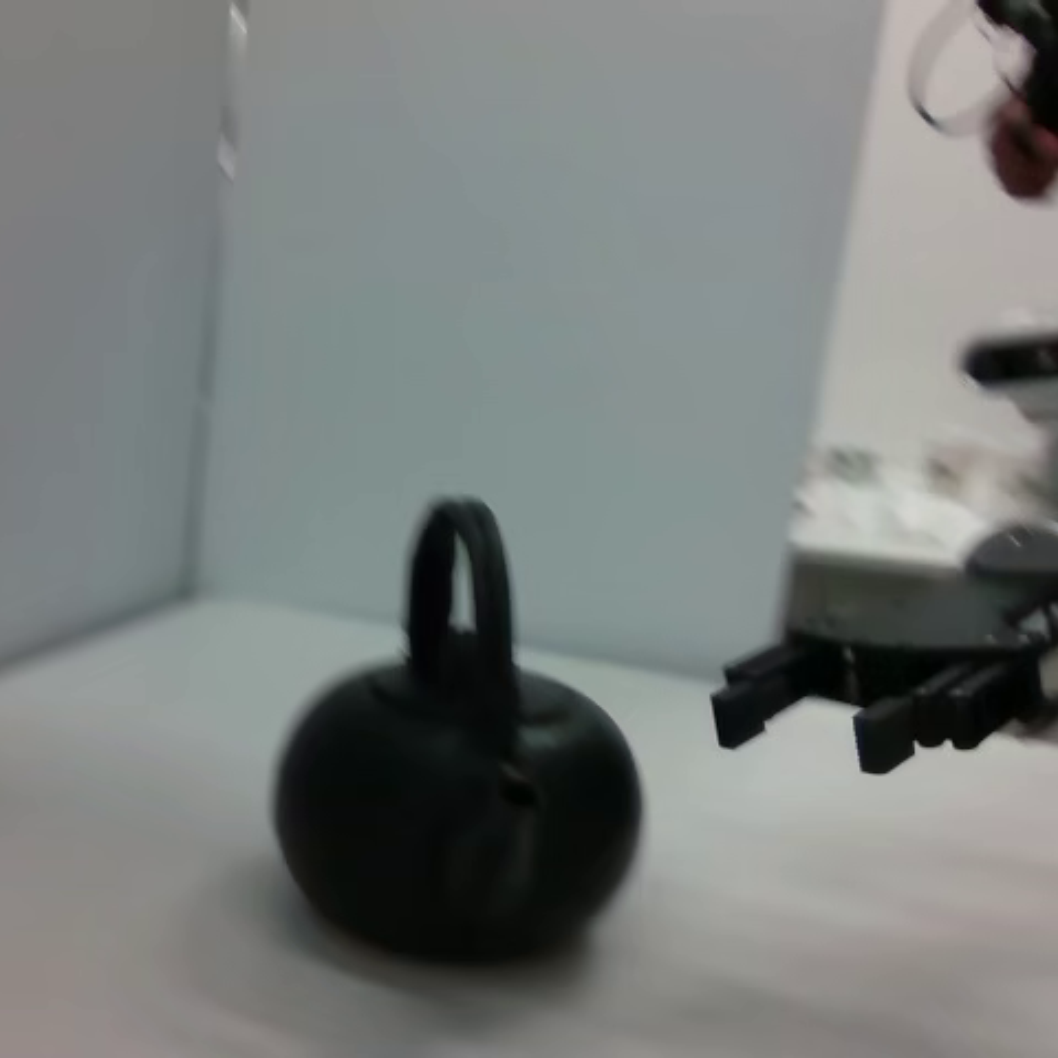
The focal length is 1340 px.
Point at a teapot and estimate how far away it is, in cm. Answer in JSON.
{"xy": [457, 794], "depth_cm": 42.1}
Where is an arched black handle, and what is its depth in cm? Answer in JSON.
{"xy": [457, 519], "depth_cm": 44.7}
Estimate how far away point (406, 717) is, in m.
0.441
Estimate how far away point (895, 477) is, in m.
2.327
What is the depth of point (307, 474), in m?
0.939
